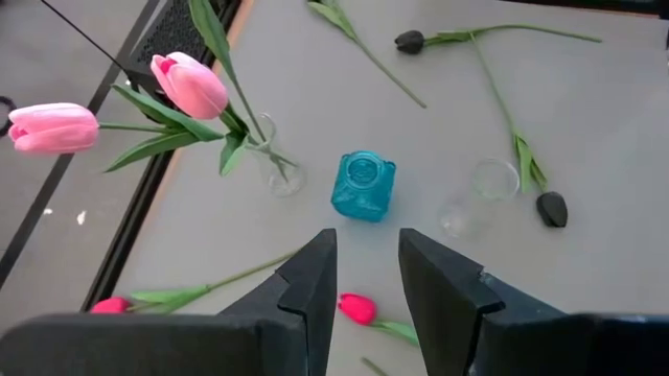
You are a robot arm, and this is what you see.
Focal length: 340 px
**Question:** In standard pixel coordinates, does the pink tulip at (191, 85) have a larger x-coordinate than the blue vase? Answer in JSON.
**Answer:** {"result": "no"}

**Question:** If the image were flipped so that up becomes down, which side of the blue vase would the pink tulip at (191, 85) be on, right or left? Answer in JSON.
**Answer:** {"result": "left"}

**Question:** Should the photographer's focus distance for the blue vase be set farther or nearer compared with that for the pink tulip at (191, 85)? Answer in JSON.
**Answer:** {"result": "farther"}

